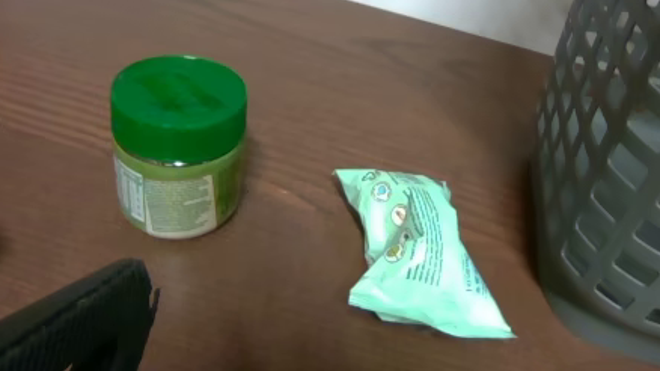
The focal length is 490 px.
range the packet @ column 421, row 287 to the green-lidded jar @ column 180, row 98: 15 centimeters.
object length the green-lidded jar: 10 centimeters.
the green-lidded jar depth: 24 centimeters.
